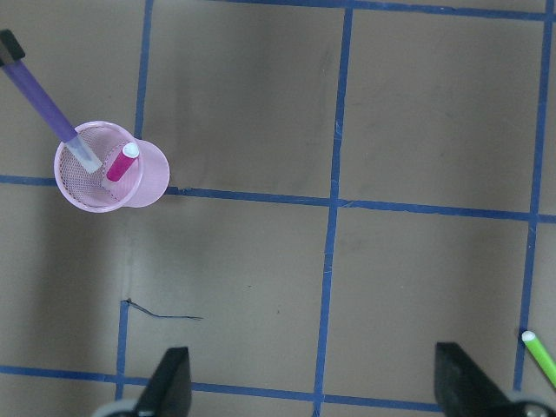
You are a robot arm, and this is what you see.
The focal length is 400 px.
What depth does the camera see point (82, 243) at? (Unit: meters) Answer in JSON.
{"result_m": 0.502}

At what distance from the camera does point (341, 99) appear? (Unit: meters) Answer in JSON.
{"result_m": 0.486}

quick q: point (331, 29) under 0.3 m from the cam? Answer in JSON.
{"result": false}

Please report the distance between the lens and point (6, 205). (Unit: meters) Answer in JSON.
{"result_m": 0.506}

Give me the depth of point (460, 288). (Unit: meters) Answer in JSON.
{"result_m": 0.484}

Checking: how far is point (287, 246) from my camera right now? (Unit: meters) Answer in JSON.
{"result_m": 0.492}

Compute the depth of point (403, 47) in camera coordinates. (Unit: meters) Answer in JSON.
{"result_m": 0.482}

